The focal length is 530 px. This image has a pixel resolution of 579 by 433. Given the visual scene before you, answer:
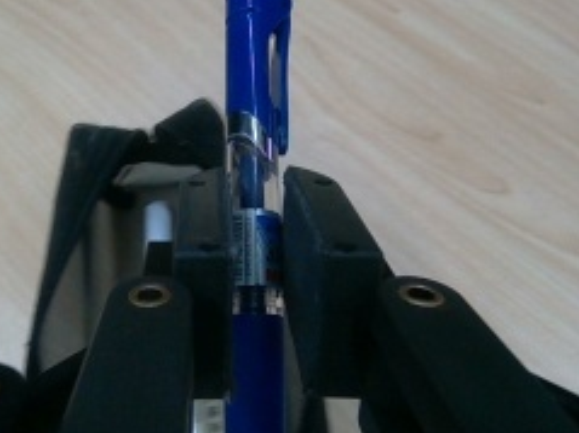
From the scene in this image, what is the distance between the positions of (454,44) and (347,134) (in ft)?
0.313

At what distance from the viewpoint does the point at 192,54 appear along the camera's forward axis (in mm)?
303

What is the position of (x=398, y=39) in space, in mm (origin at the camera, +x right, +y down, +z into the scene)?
(64, -107, 326)

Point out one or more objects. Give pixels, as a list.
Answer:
- blue pen [255,59]

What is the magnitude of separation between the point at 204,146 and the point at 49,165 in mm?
112

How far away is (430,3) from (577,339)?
210 millimetres

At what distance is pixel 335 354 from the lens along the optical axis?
80 mm

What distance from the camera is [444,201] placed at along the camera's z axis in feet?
0.920

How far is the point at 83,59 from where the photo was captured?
0.963 ft

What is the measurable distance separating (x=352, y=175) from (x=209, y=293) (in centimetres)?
21.1

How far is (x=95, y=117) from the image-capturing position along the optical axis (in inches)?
10.91

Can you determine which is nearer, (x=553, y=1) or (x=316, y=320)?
(x=316, y=320)

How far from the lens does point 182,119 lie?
20.9cm

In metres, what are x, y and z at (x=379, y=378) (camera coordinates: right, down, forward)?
(0.012, 0.022, 0.076)

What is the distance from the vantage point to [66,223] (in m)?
0.173

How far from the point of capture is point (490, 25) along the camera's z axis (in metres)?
0.338

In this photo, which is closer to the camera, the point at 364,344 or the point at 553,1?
the point at 364,344
